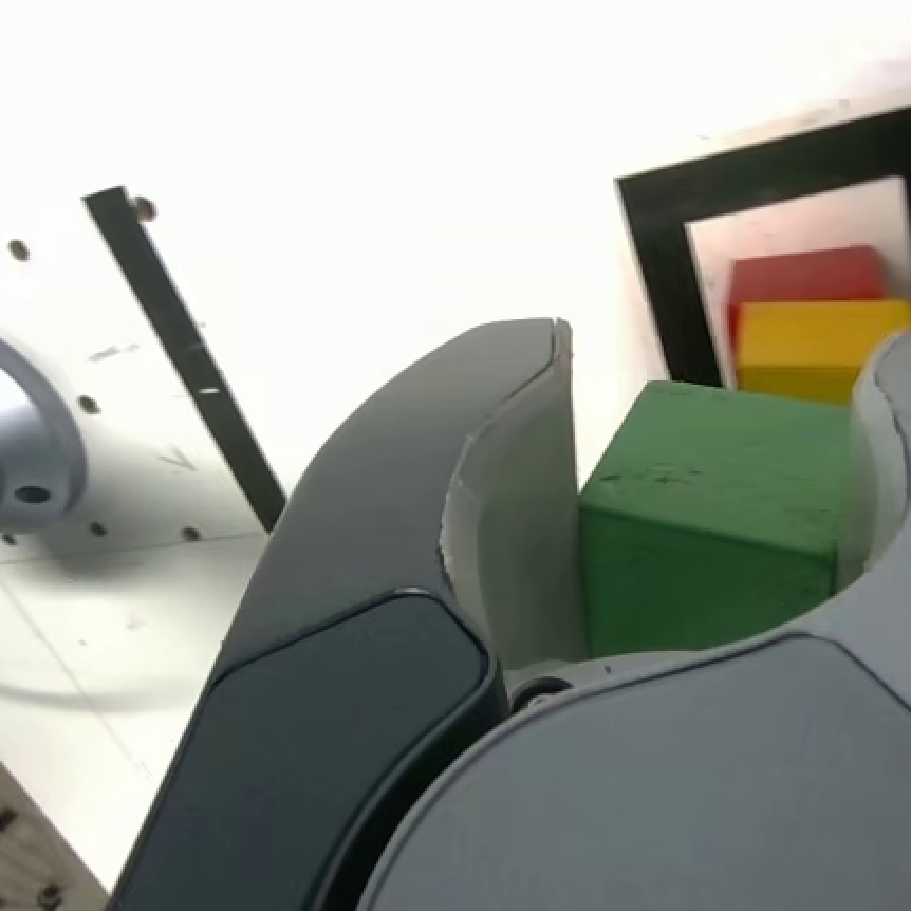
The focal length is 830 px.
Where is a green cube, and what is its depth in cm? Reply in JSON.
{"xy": [713, 493], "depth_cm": 12.3}
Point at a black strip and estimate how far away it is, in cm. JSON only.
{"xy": [110, 212], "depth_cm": 29.5}
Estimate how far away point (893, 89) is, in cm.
22.0
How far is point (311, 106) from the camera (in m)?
0.259
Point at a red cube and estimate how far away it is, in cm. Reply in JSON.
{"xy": [829, 275], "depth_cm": 22.6}
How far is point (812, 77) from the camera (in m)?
0.223
